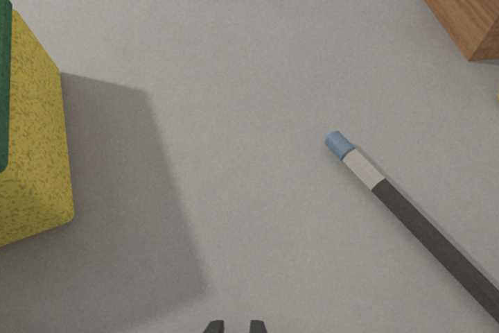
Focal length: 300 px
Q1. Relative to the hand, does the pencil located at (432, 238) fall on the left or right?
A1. right

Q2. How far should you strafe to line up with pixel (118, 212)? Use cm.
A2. For pixel (118, 212): 4.7 cm left.

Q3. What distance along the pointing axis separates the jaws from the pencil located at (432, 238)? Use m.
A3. 0.020 m from the fingertips.

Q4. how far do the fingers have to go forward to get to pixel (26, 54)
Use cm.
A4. Still 5.5 cm.

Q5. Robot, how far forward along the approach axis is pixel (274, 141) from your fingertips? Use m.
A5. That'd be 0.057 m.

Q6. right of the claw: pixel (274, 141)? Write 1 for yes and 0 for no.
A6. 1

